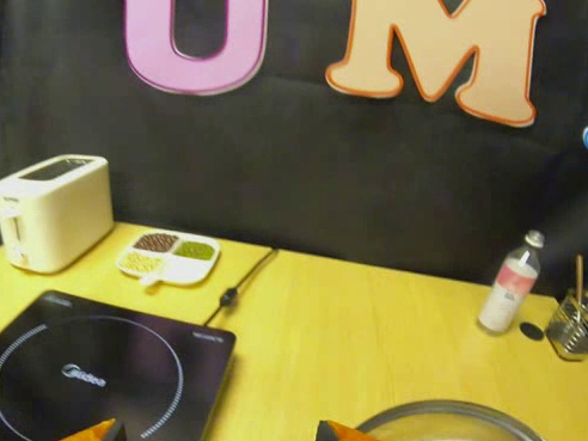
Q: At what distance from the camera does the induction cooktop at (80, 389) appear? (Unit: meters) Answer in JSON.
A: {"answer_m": 0.272}
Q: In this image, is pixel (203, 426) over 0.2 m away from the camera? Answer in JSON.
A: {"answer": true}
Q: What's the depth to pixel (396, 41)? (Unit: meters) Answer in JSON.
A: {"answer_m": 0.511}
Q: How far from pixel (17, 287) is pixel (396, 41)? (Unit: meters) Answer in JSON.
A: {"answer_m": 0.713}
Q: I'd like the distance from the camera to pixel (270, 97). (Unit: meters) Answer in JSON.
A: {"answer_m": 0.578}
